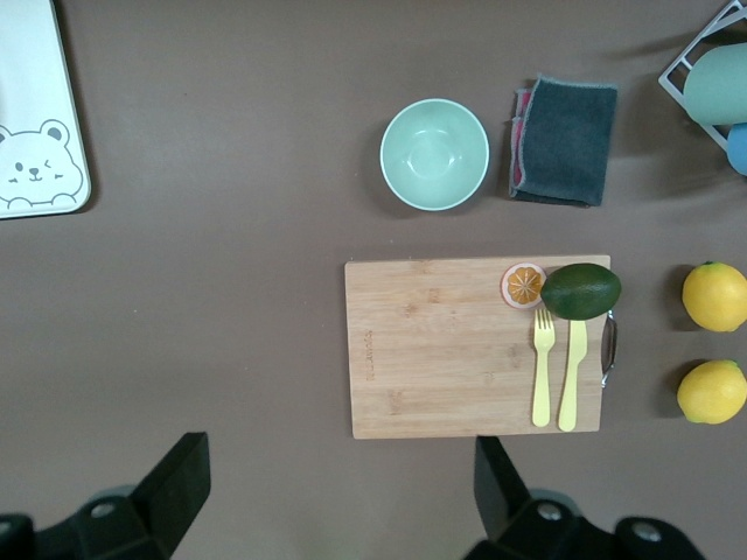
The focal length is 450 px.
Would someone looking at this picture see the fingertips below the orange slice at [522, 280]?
yes
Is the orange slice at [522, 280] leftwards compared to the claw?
no
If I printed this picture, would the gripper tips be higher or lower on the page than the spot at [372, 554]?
higher
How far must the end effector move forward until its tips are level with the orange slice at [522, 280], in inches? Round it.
16 in
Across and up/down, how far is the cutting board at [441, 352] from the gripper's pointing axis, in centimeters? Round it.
right 10 cm / down 8 cm
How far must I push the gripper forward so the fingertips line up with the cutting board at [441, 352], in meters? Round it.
0.41 m
